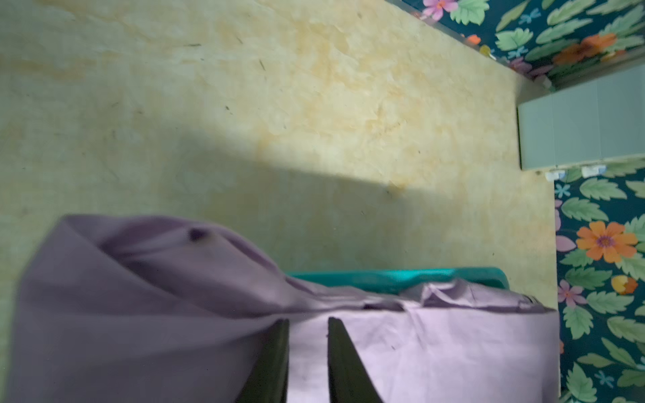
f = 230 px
Of the point at (480, 187) and the point at (275, 155), which one is farther from the camera?
The point at (480, 187).

Pick the farther one: the point at (409, 246) or the point at (93, 46).
The point at (409, 246).

how far away is the point at (576, 300) from the camera in this shot
About 56.9 centimeters.

Tell which is farther away: the point at (362, 148) or the point at (187, 186).
The point at (362, 148).

what's the real distance the point at (275, 155) to the point at (362, 148)
About 12.0 centimeters.

Estimate, in the real 3D scene, the distance from the point at (93, 46) to the point at (480, 187).
About 55.0 centimeters.

Using depth, how far is the point at (409, 246) from the point at (576, 300)?
About 60.5 centimeters.

